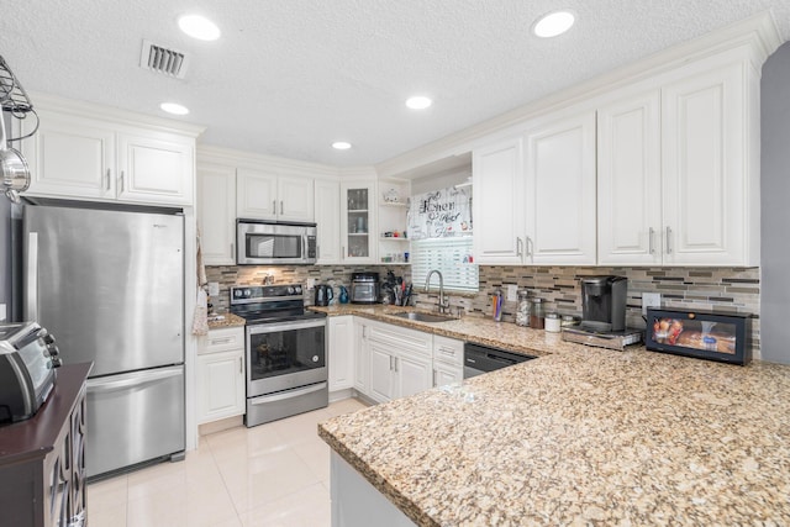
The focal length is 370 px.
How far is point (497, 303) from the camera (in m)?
2.88
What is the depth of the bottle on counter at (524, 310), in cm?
265.4
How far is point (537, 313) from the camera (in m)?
2.62
